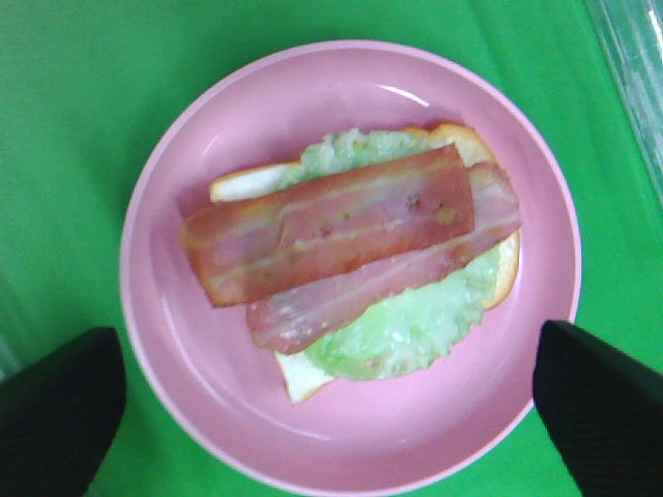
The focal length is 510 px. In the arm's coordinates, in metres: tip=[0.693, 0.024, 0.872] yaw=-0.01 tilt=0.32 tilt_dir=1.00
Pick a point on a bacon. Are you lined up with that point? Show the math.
Bacon: pixel (342, 234)
Spot straight below the gripper: (282, 275)
Offset right in the picture ≈ 0.027 m
Offset up in the picture ≈ 0.017 m
Picture right, in the arm's axes = (cos(yaw), sin(yaw)) = (cos(-0.01), sin(-0.01)) = (1.000, -0.010)
Picture up, in the arm's axes = (-sin(yaw), cos(yaw)) = (0.010, 1.000)
Move = offset right × picture right + offset up × picture up = 0.027 × (1.000, -0.010) + 0.017 × (0.010, 1.000) = (0.027, 0.017) m
Goal = tip + move = (0.693, 0.024) + (0.027, 0.017) = (0.720, 0.041) m
Distance to move = √(0.027² + 0.017²) = 0.032 m
Lined up (within 0.02 m)? 0.032 ≥ 0.02, so no
